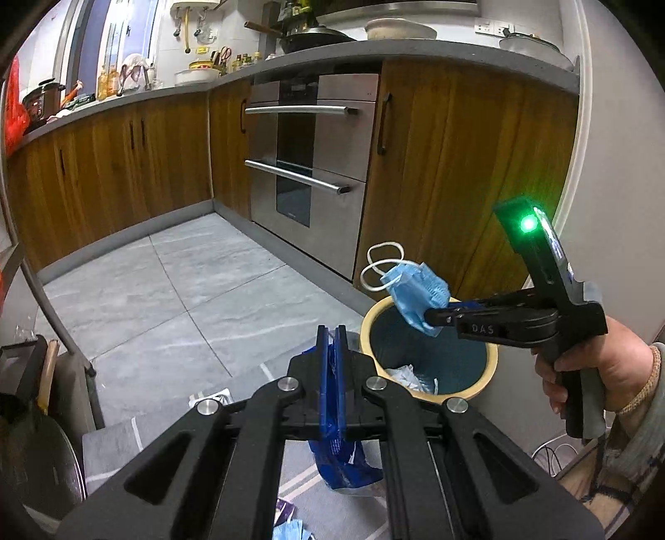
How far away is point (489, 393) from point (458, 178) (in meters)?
0.463

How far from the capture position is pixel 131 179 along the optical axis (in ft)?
3.134

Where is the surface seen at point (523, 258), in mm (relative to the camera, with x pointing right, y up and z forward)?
(133, 10, 137)

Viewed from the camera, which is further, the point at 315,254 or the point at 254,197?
the point at 254,197

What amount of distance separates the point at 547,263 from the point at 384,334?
0.427 metres

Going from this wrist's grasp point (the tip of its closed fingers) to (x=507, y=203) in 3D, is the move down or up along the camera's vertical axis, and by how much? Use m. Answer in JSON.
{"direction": "up", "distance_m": 0.083}

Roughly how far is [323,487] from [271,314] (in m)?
0.621

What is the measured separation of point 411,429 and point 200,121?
1522 mm

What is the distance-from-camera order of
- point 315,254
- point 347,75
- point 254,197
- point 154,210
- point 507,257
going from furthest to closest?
1. point 154,210
2. point 254,197
3. point 315,254
4. point 347,75
5. point 507,257

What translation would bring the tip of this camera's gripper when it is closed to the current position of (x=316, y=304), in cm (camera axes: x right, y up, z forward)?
(-4.3, -7.3, 74.0)

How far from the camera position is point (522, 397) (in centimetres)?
36.7

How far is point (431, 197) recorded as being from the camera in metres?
0.509

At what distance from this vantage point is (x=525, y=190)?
352 mm

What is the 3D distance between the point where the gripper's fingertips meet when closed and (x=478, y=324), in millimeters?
112

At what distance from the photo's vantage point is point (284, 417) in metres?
0.069

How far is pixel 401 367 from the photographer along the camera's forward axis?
0.601 m

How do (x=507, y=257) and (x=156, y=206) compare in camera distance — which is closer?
(x=507, y=257)

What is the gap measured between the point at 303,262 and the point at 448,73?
782 millimetres

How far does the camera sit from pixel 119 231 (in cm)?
102.1

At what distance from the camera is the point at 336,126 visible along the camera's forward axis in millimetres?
603

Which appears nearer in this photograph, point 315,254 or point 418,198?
point 418,198

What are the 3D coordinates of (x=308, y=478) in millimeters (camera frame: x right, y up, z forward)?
(-27, -264, 250)

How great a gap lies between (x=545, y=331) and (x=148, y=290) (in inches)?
43.96

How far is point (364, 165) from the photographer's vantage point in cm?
59.7

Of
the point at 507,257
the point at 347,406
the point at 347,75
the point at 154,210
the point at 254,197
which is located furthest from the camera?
the point at 154,210

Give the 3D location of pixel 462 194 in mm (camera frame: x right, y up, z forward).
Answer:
(273, 160, 454)

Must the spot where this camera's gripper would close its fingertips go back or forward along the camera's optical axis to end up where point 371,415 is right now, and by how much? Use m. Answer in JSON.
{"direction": "back", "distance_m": 0.062}
